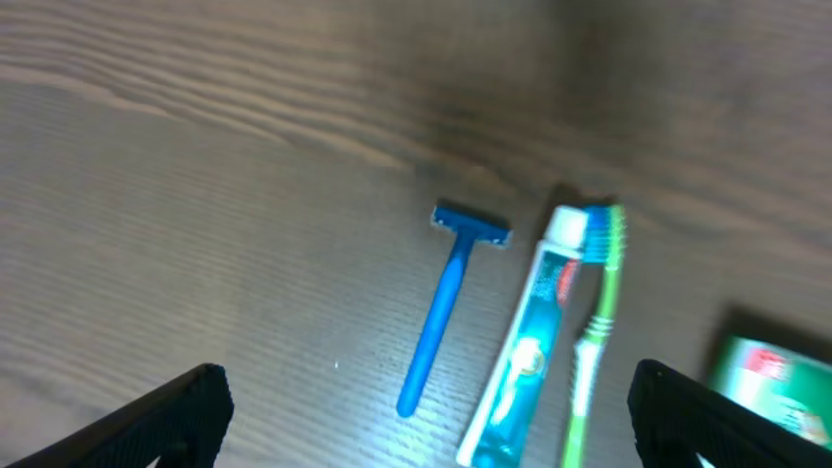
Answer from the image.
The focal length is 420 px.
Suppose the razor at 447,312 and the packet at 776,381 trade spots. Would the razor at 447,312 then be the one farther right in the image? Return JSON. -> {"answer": "yes"}
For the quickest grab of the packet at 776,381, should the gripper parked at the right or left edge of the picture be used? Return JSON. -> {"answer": "right"}
